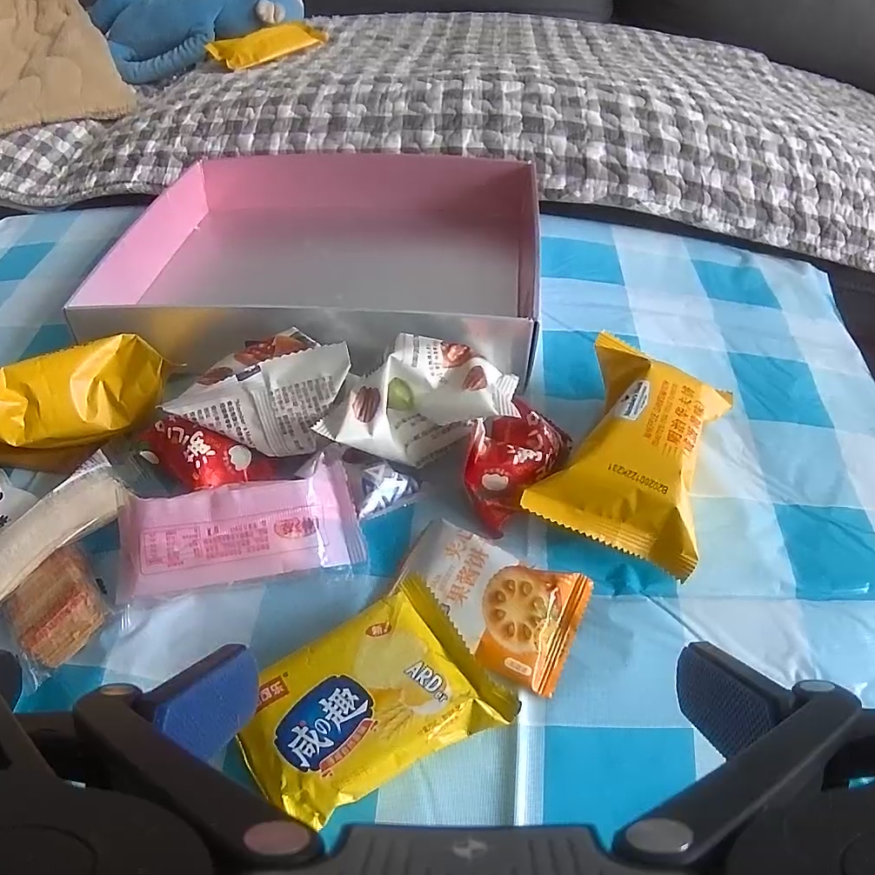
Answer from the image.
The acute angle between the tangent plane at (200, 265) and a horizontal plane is 1 degree.
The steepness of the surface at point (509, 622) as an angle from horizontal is 10 degrees.
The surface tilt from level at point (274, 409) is 68 degrees.
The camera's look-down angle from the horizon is 46 degrees.
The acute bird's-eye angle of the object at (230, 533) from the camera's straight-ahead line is 73 degrees.
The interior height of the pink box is 1.7 inches.
